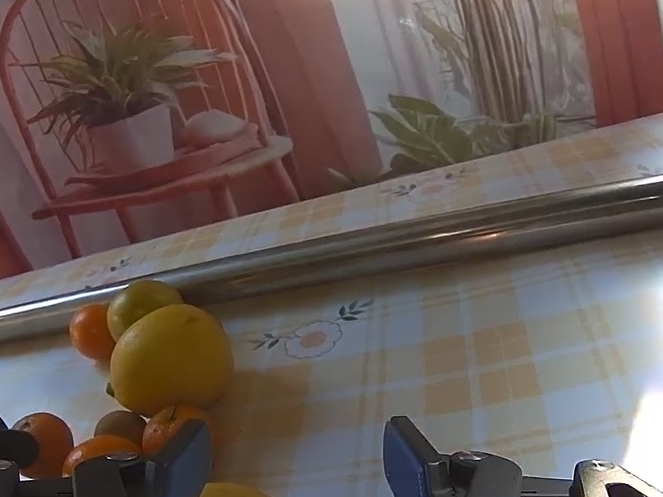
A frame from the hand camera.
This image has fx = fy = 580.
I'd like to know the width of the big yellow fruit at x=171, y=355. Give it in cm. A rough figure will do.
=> My estimate is 6 centimeters.
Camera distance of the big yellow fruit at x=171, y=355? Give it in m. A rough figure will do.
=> The camera is 0.26 meters from the big yellow fruit at x=171, y=355.
